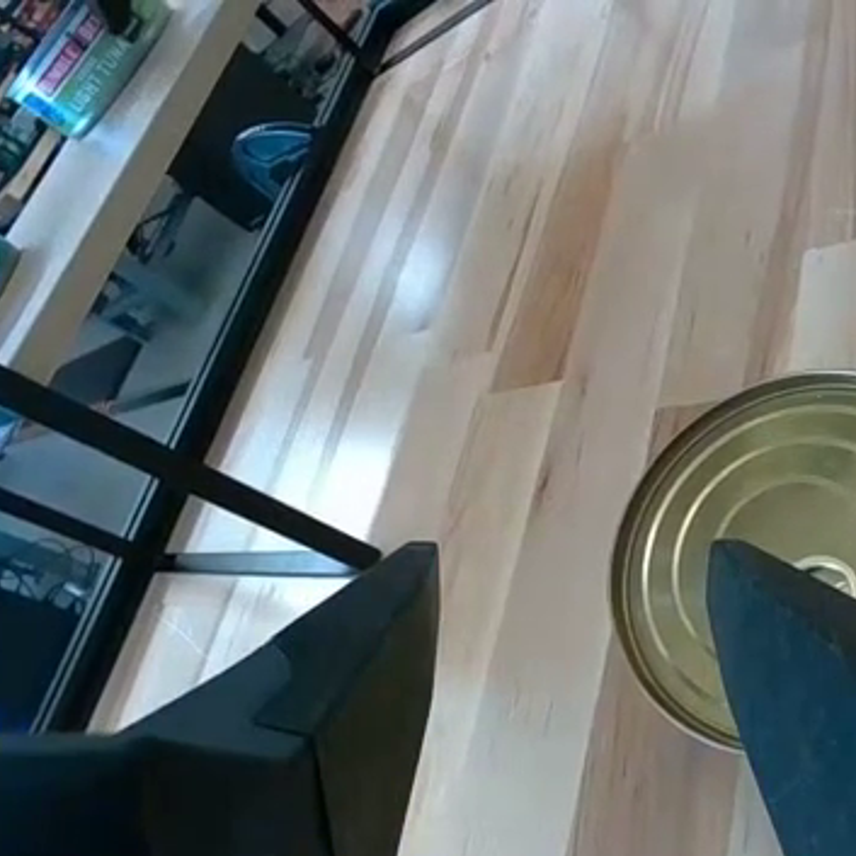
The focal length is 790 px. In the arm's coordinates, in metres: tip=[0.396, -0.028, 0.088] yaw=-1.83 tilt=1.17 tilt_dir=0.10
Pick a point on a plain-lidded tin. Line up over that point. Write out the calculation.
Plain-lidded tin: pixel (832, 471)
Going straight down, the gripper lands at: (851, 754)
Error right in the image ~ 0.022 m, ignoring height (the point only appears left of the landing spot because of the viewpoint)
Error up in the image ~ 0.045 m
Image right, in the arm's axes = (cos(yaw), sin(yaw)) = (cos(-1.83), sin(-1.83)) = (-0.256, -0.967)
Image up, in the arm's axes = (-sin(yaw), cos(yaw)) = (0.967, -0.256)
Move = error right * image right + error up * image up = 0.022 * (-0.256, -0.967) + 0.045 * (0.967, -0.256) = (0.038, -0.033) m
New position = tip + move = (0.396, -0.028) + (0.038, -0.033) = (0.434, -0.061) m
Length of the move = sqrt(0.038**2 + (-0.033)**2) = 0.050 m
Already lined up (within 0.02 m)? 0.050 >= 0.02, so no
